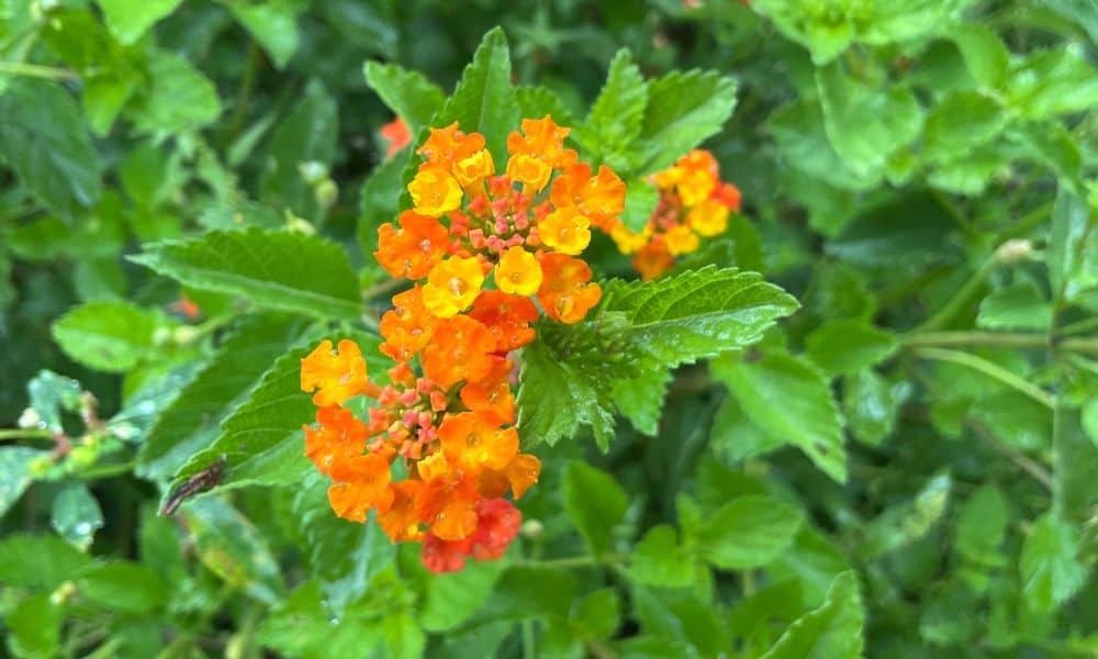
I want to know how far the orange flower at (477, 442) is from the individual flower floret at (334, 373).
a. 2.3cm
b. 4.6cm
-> a
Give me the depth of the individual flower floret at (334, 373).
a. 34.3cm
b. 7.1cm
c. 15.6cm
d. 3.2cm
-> c
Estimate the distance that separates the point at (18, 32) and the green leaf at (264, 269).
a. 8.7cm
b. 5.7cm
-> a
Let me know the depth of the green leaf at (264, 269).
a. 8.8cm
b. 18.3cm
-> b
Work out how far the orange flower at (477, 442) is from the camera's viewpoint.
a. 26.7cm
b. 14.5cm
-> b
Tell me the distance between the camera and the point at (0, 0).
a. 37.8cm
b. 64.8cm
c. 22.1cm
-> c
